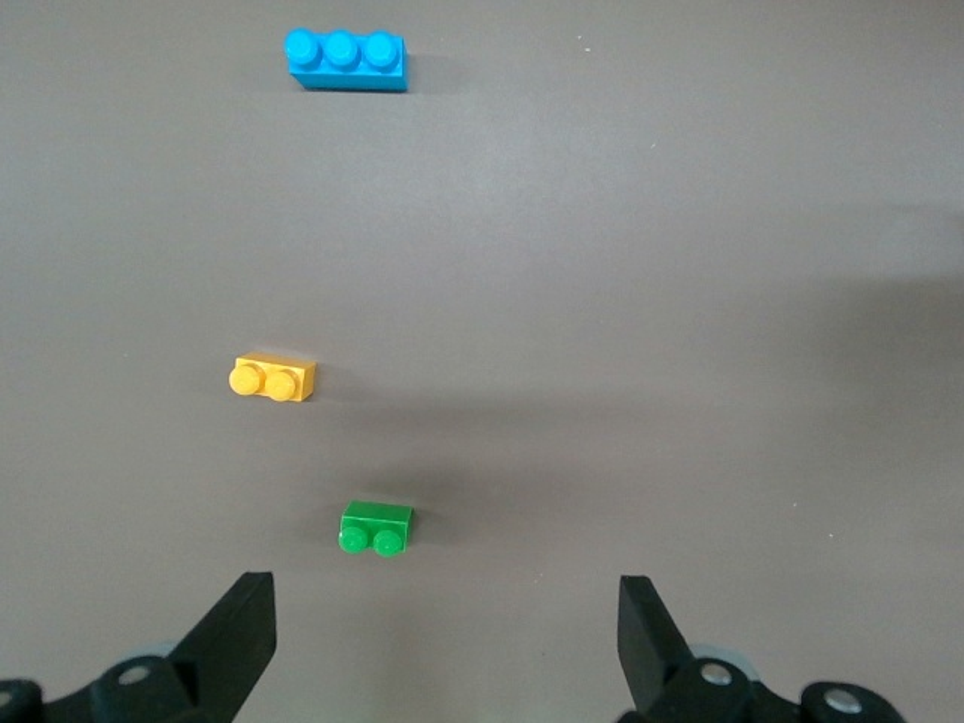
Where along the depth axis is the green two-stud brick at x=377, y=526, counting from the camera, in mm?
Maybe 543 mm.
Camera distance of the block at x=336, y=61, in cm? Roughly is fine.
About 47 cm from the camera.
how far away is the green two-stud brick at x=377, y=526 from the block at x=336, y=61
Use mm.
Roughly 403 mm.
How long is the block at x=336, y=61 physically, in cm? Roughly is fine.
It measures roughly 10 cm.
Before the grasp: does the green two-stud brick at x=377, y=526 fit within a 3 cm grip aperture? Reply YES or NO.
NO.
